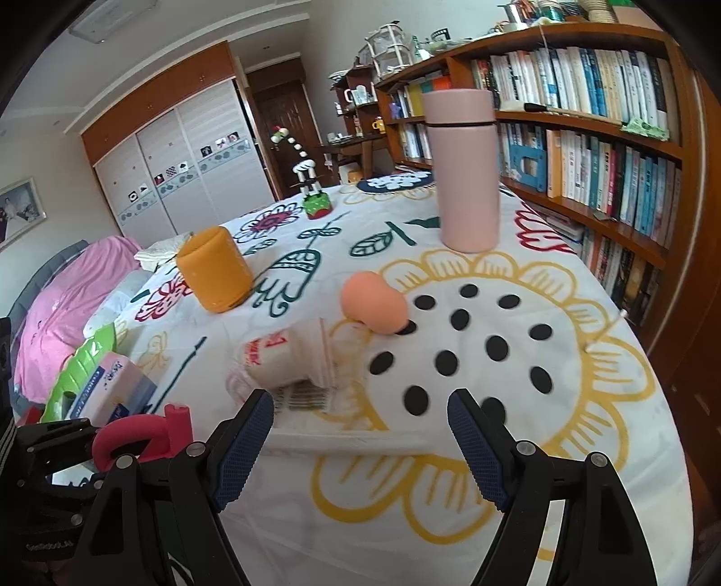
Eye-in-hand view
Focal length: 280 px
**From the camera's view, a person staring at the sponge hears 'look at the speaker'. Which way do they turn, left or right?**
left

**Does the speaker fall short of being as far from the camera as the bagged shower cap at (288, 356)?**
no

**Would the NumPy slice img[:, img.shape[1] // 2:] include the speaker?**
no

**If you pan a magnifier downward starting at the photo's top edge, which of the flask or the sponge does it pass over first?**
the flask

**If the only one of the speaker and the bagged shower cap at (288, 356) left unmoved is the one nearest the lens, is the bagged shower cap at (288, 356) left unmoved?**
yes

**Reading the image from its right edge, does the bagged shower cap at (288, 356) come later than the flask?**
yes

